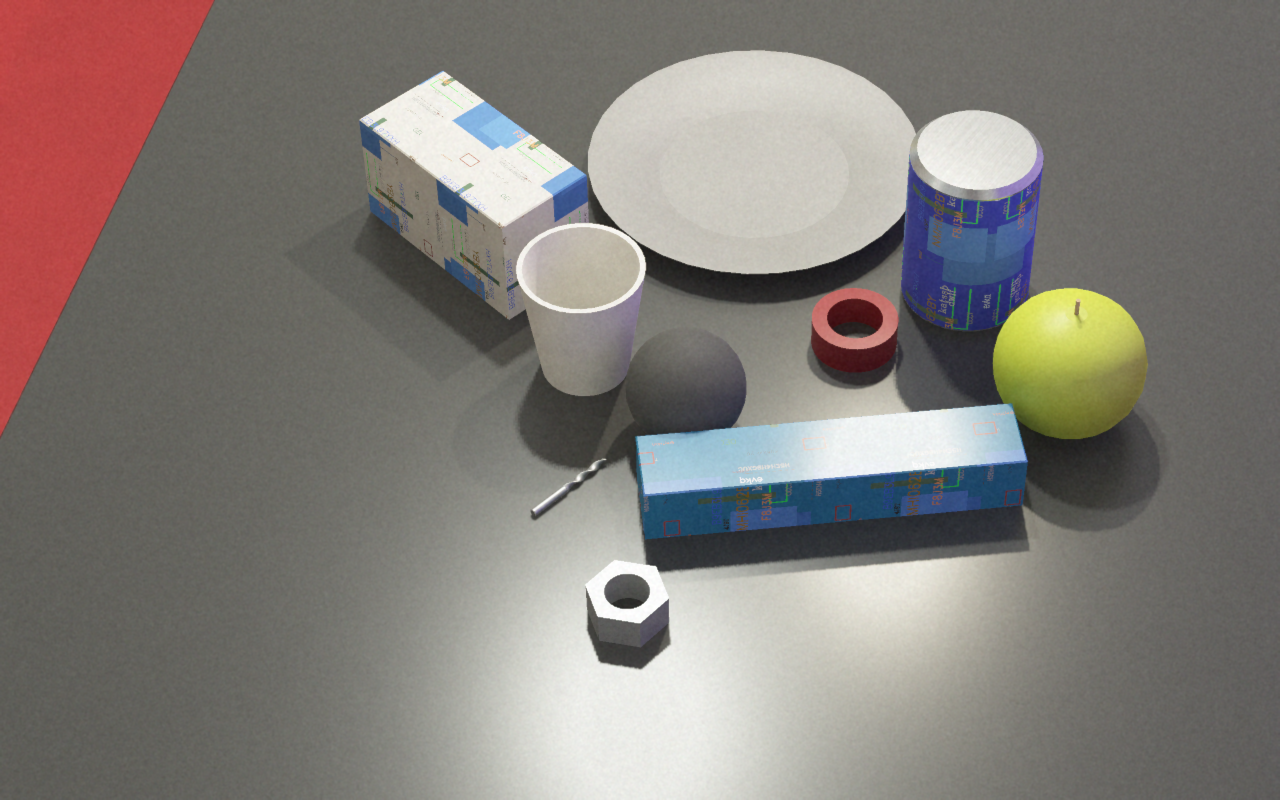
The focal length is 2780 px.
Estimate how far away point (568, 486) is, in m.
1.52
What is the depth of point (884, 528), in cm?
149.7
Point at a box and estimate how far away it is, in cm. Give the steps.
Pixel: (467, 185)
Edges: (417, 247), (510, 121)
Apparent size = sqrt((510 - 417)^2 + (247 - 121)^2) = 157 px
Real size: about 9.6 cm
Depth = focal length * real size / apparent size = 2780 * 9.6 / 157 = 170.0 cm
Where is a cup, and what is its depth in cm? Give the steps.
Pixel: (582, 282)
Edges: (560, 390), (588, 223)
Apparent size = sqrt((588 - 560)^2 + (390 - 223)^2) = 169 px
Real size: about 9.6 cm
Depth = focal length * real size / apparent size = 2780 * 9.6 / 169 = 157.9 cm
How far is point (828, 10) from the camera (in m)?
1.80
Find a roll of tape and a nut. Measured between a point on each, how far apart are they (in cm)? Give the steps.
Roll of tape: pixel (854, 348), depth: about 156.4 cm
Nut: pixel (622, 587), depth: about 146.1 cm
Gap across the image: about 18.2 cm
Depth gap = 156.4 - 146.1 = 10.3 cm
Distance = sqrt(gap across the image^2 + depth gap^2) = sqrt(18.2^2 + 10.3^2) = 20.9 cm
